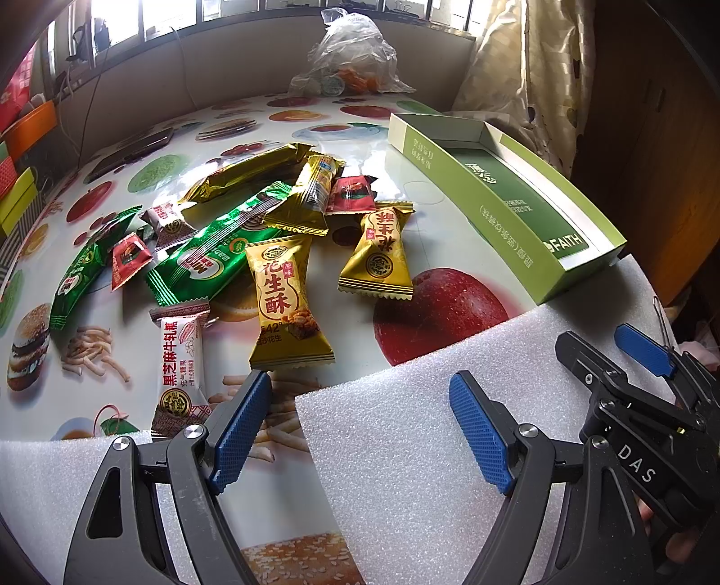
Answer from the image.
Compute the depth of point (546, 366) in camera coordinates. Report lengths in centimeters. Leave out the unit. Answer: 13
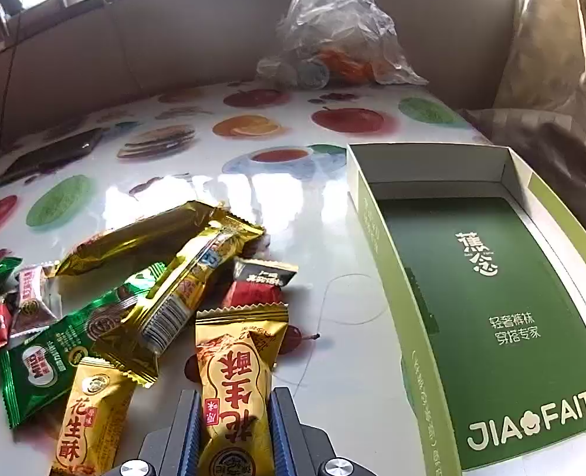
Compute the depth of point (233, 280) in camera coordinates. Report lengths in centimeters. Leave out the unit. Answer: 20
